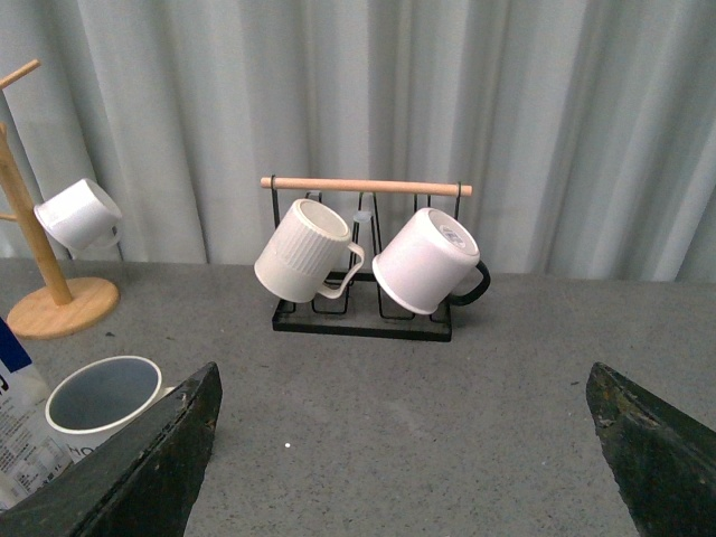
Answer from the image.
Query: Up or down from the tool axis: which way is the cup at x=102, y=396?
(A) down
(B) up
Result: (A) down
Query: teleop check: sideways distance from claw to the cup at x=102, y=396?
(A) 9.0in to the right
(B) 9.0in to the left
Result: (B) 9.0in to the left
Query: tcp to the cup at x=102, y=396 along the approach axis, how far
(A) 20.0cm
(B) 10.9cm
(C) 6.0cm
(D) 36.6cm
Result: (A) 20.0cm
